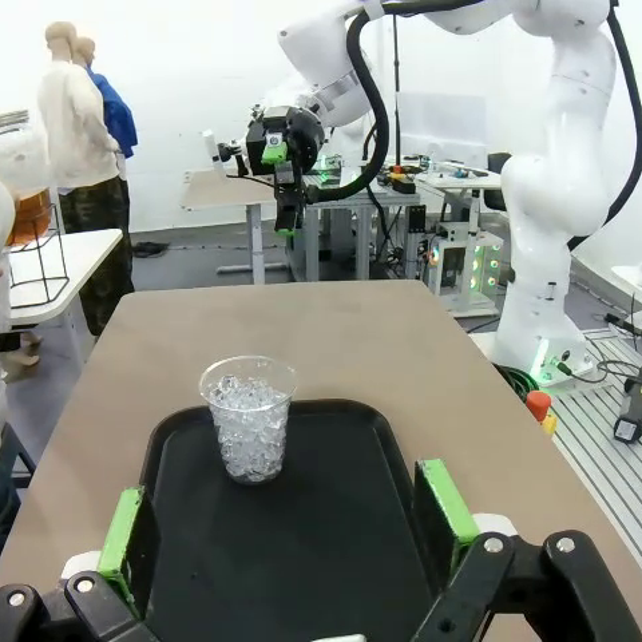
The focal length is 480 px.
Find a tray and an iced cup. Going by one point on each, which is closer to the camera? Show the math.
Tray: at (304, 555), depth ≈ 39.3 cm
Iced cup: at (246, 391), depth ≈ 45.3 cm
Depths: 39.3 < 45.3
Closer: tray
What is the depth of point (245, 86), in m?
3.689
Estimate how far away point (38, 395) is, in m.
2.060
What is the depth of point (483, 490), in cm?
45.3
